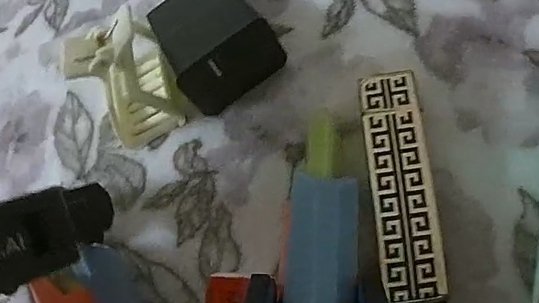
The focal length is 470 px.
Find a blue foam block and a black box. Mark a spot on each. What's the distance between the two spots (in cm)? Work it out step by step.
Blue foam block: at (323, 252), depth ≈ 11.3 cm
Black box: at (217, 45), depth ≈ 17.0 cm
Gap in the image plane ≈ 7.6 cm
Depth gap = 17.0 - 11.3 = 5.7 cm
Straight-line distance = √(gap in the image plane² + depth gap²) = √(7.6² + 5.7²) = 9.5 cm
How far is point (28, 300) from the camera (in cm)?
18.4
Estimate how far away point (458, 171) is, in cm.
15.9
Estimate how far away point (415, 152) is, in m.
0.151
